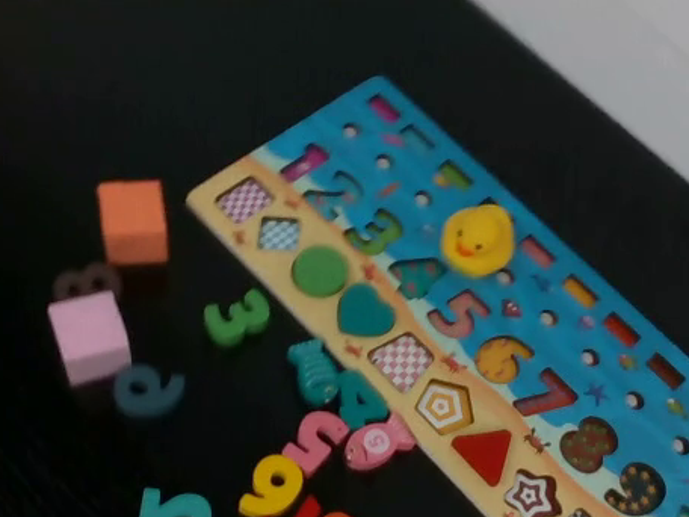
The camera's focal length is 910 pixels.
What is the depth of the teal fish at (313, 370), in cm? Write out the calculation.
True span ≈ 4.1 cm
Endpoints: (304, 342), (325, 402)
Span in pixels = √((325 − 304)² + (402 − 342)²) = 64 px
Depth = focal length × true span / span in pixels = 910 × 4.1 / 64 = 58.3 cm
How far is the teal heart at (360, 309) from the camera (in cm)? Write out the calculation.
True span ≈ 3.6 cm
Endpoints: (339, 309), (393, 309)
Span in pixels = 393 − 339 = 54 px
Depth = focal length × true span / span in pixels = 910 × 3.6 / 54 = 60.7 cm
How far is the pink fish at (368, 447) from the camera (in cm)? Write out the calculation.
True span ≈ 4.4 cm
Endpoints: (345, 459), (407, 428)
Span in pixels = √((407 − 345)² + (459 − 428)²) = 69 px
Depth = focal length × true span / span in pixels = 910 × 4.4 / 69 = 58.0 cm
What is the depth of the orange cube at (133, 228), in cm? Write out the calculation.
True span ≈ 5.1 cm
Endpoints: (128, 182), (138, 265)
Span in pixels = √((138 − 128)² + (265 − 182)²) = 84 px
Depth = focal length × true span / span in pixels = 910 × 5.1 / 84 = 55.2 cm
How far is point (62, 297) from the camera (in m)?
0.556
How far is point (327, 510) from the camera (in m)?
0.533
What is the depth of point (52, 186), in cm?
59.7
